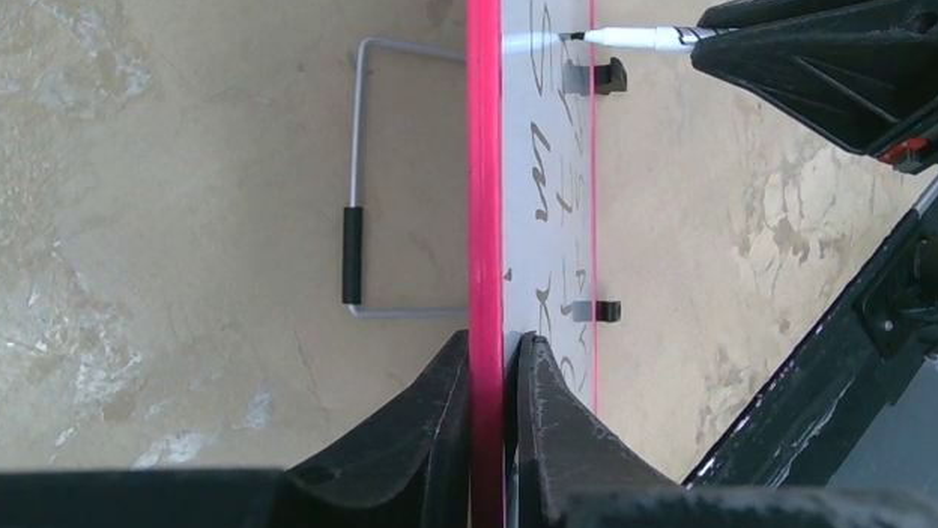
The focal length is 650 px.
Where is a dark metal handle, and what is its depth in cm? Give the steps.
Location: (354, 212)
Opposite edges: (351, 304), (353, 206)
Apparent size = √((353 - 351)² + (304 - 206)²) = 98 px
Real size ≈ 5.4 cm
Depth = focal length × real size / apparent size = 650 × 5.4 / 98 = 35.8 cm
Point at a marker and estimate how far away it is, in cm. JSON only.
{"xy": [638, 38], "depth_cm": 26.1}
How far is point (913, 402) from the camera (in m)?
0.614
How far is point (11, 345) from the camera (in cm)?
28.3
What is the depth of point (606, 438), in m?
0.088
